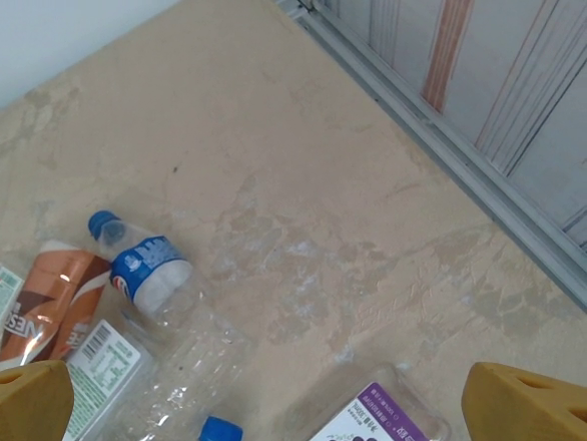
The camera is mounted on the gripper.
**Which is nearer to bumping into the bottom border of the picture: the blue cap near column 220, row 435 or the blue label near column 136, row 263?**
the blue cap

**Which of the gripper's sides, left or right, faces the grape-label bottle near column 381, row 433 from the wrist camera's view?**
right

**From the camera's angle, does the purple grape label near column 379, row 403 head right if it's pushed away from the blue cap near column 220, row 435?**
yes

**Looking at this photo, which side of the grape-label bottle near column 381, row 433 holds the blue label near column 136, row 263, right or left?**
left

**Using the usual image convention with the origin at the top-left corner, which has a greater row index: the blue label near column 136, row 263 or the grape-label bottle near column 381, row 433?**
the grape-label bottle

**If the aim is to nudge the blue cap near column 220, row 435 so it ends up further from the purple grape label near column 379, row 403, should the gripper contact the blue cap near column 220, row 435 on its right or left side from the camera's perspective?**
right

